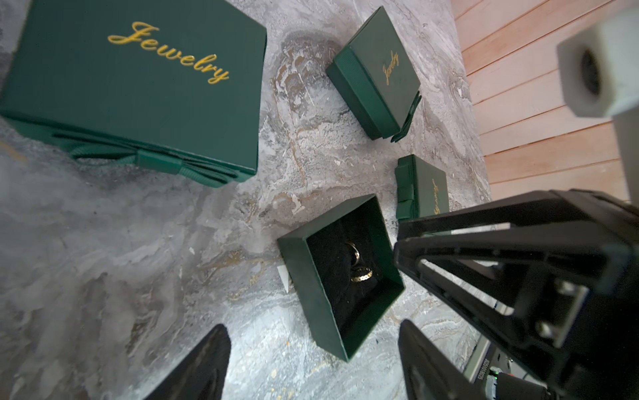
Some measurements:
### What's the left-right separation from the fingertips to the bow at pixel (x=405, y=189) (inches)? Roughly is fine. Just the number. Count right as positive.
4

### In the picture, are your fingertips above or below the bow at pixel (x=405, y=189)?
below

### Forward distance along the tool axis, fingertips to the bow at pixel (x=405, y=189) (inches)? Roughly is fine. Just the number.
7

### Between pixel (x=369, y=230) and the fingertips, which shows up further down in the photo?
the fingertips

